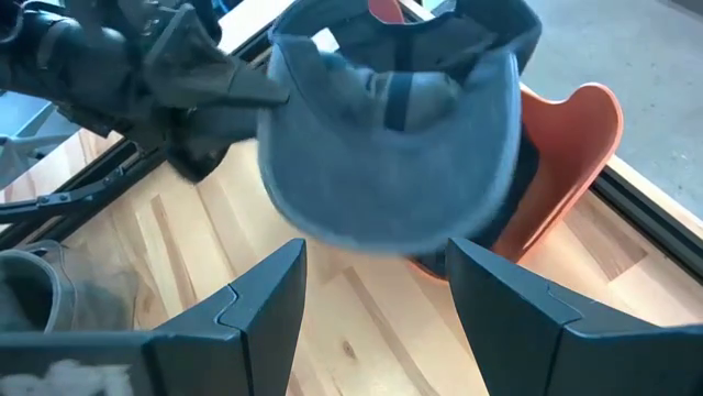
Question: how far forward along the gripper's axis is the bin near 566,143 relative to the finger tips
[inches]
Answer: 7.9 inches.

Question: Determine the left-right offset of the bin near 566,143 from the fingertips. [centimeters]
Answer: Right: 17.1 centimeters.

